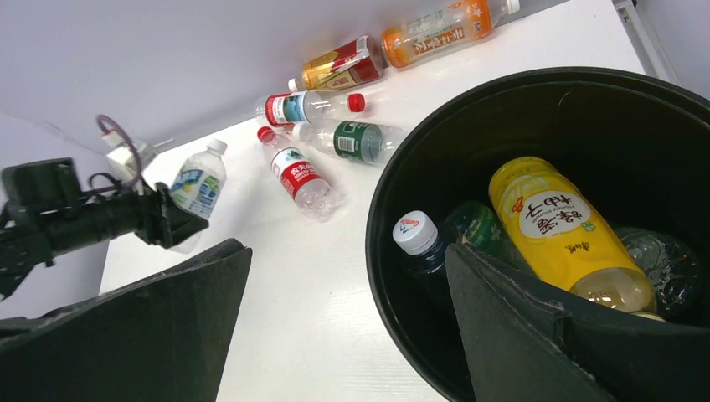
Operator: If the white-capped bottle at (x=416, y=234) were knocked directly away from the yellow bottle at (x=557, y=227), would it slide toward the right or left edge of the picture?
Robot: Left.
Operator: Would nudging the camera rightward bring the yellow bottle at (x=557, y=227) closer to the middle of the view?
Robot: Yes.
Operator: If the robot's leftward approach in the camera view was meant to end in line with the white-capped bottle at (x=416, y=234), which error did it make, stopped short or overshot?
Robot: Overshot.
